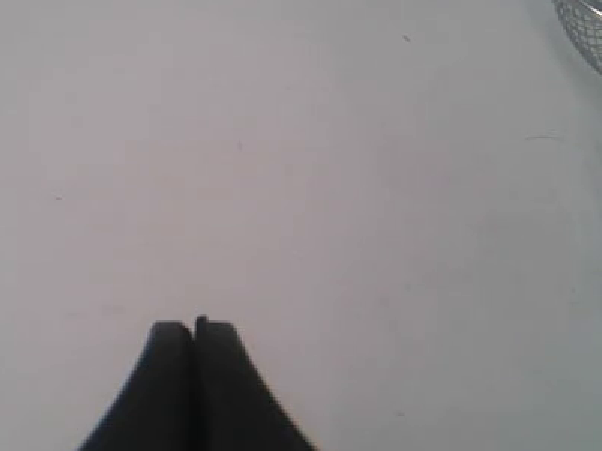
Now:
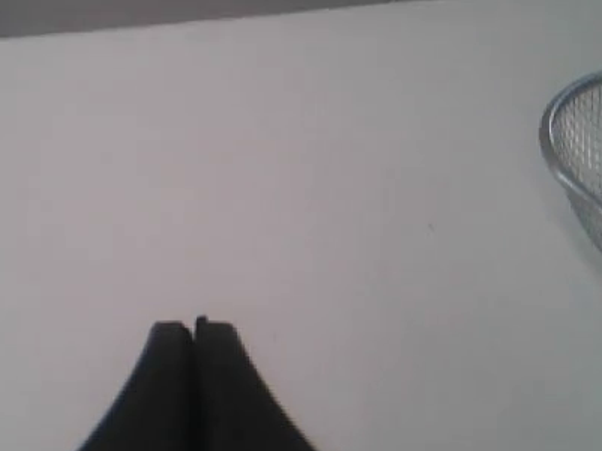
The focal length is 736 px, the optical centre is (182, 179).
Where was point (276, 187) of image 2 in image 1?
[247, 4]
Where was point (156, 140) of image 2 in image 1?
out of view
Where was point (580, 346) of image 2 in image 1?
[555, 153]
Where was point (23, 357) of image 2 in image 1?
out of view
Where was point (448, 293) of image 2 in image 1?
[423, 106]
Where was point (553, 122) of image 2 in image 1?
out of view
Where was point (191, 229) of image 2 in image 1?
[156, 48]
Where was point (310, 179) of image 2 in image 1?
out of view
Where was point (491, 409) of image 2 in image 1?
[461, 215]
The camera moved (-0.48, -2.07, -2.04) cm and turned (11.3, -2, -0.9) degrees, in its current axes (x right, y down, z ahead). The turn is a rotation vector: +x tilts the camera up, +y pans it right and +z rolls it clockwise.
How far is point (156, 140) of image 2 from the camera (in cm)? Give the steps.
Match in image 1: out of view, so can't triangulate
Depth ~ 54.4 cm
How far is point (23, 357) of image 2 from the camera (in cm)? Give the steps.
Match in image 1: out of view, so can't triangulate
Depth ~ 36.3 cm
